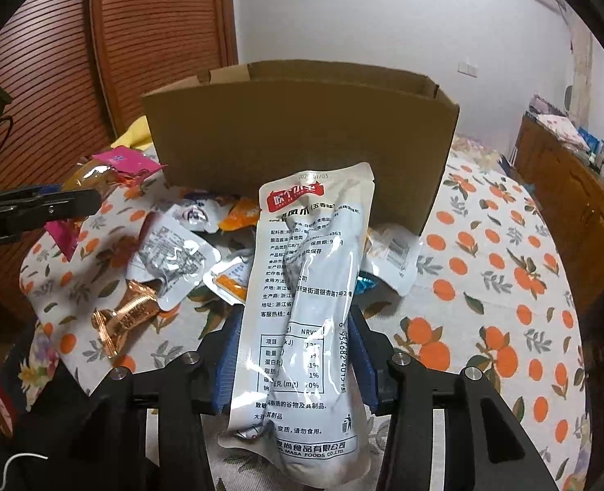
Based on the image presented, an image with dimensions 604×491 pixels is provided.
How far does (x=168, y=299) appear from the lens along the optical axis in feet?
0.555

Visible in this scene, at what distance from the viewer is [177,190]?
0.920ft

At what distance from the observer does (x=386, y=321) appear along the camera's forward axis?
0.161 m

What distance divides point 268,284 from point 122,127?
0.922 m

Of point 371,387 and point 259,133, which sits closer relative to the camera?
point 371,387

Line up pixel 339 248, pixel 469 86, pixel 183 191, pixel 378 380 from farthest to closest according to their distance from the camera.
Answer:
pixel 469 86, pixel 183 191, pixel 339 248, pixel 378 380

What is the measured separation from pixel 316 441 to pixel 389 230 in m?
0.167

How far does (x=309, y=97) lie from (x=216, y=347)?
0.166m

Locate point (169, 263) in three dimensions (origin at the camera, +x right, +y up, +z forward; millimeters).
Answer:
(-101, -14, 174)

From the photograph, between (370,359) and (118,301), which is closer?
(370,359)

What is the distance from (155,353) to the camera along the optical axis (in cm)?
14.1

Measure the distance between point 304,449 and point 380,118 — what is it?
18.8 centimetres

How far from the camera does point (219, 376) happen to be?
70 millimetres

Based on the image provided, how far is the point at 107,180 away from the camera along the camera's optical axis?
0.140 meters

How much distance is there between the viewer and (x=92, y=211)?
0.417ft

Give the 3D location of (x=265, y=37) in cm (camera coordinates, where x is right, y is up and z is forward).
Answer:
(-29.7, 178.2, 159.7)

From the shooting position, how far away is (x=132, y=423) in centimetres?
4.7

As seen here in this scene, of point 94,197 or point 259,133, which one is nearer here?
point 94,197

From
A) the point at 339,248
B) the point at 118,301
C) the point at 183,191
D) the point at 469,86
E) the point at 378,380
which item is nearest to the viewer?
the point at 378,380

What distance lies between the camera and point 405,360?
72mm

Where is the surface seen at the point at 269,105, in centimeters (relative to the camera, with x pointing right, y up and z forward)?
(-2.4, 10.8, 17.3)

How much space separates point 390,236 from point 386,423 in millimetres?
135

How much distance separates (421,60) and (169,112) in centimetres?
205.2
